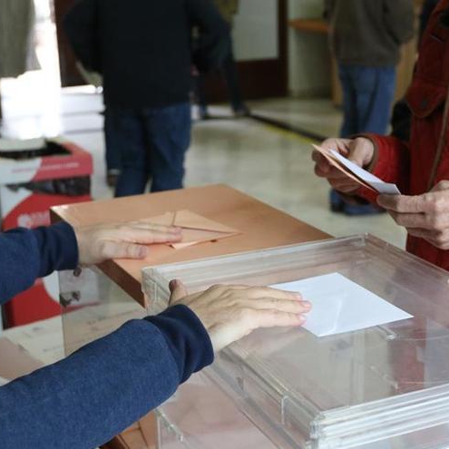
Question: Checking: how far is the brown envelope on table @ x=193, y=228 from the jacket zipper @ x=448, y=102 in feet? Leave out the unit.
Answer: 1.7

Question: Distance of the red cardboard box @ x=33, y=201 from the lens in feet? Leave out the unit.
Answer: 14.5

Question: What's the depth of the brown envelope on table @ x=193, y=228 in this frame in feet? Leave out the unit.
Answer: 8.2

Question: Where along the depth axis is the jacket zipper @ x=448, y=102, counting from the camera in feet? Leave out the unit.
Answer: 8.0

